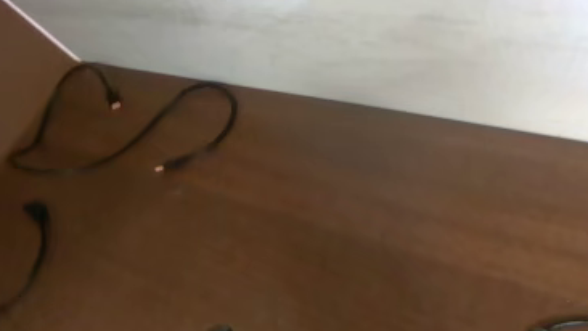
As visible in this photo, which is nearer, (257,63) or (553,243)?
(553,243)

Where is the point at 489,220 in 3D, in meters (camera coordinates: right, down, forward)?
(0.178, 0.051, 0.455)

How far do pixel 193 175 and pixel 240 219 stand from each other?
107 mm

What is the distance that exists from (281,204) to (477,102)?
236mm

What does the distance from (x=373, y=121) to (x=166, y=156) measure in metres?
0.29

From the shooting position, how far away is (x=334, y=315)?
48.1 cm

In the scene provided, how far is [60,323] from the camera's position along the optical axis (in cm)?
64.1

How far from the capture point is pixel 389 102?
569 mm

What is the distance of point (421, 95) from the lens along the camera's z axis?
525 millimetres

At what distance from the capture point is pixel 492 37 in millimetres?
401

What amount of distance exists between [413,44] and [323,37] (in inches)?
4.00

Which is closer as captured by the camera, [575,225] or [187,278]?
[575,225]

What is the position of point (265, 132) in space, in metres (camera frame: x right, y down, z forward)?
(-0.032, -0.040, 0.653)

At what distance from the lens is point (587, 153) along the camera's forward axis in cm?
44.2

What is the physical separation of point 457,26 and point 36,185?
0.66 m

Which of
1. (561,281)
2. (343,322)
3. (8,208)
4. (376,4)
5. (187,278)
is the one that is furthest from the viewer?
(8,208)

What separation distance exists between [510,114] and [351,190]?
17.9cm

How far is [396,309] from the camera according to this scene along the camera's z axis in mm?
456

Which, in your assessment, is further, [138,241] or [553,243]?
[138,241]

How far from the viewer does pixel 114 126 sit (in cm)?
80.7

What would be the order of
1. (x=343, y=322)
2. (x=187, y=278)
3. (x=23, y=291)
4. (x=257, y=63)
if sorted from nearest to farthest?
(x=343, y=322)
(x=187, y=278)
(x=257, y=63)
(x=23, y=291)

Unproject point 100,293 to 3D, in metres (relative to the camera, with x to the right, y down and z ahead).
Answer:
(-0.219, 0.147, 0.638)

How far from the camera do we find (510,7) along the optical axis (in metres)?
0.36
